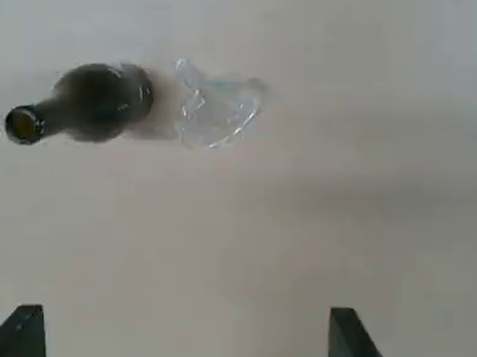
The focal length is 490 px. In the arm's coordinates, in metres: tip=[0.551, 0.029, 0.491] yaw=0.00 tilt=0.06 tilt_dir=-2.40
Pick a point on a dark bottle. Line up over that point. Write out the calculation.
Dark bottle: at (81, 105)
Spot straight below the gripper: (231, 134)
Error right in the picture: about -0.136 m
Error up in the picture: about 0.051 m
Picture right, in the arm's axes = (cos(yaw), sin(yaw)) = (cos(0.00), sin(0.00)) = (1.000, 0.000)
Picture up, in the arm's axes = (-sin(yaw), cos(yaw)) = (0.000, 1.000)
Move = error right * picture right + error up * picture up = -0.136 * (1.000, 0.000) + 0.051 * (0.000, 1.000) = (-0.136, 0.051) m
Goal = tip + move = (0.551, 0.029) + (-0.136, 0.051) = (0.415, 0.080) m
Distance to move = sqrt((-0.136)^2 + 0.051^2) = 0.145 m
Lined up before the move (within 0.02 m)? 0.145 >= 0.02, so no
